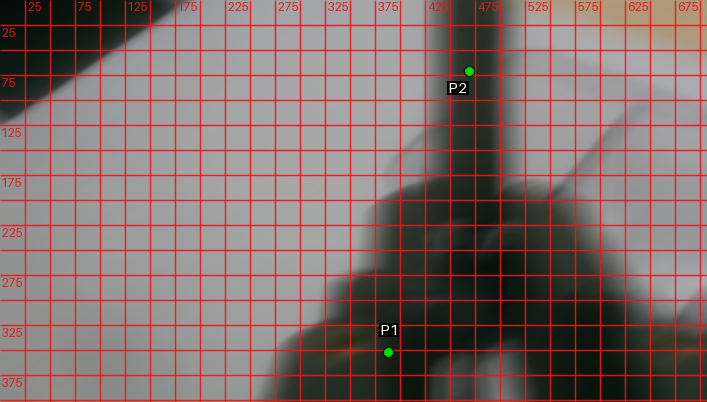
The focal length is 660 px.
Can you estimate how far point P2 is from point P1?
3.8 cm
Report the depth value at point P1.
6.6 cm
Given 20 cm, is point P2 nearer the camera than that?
yes
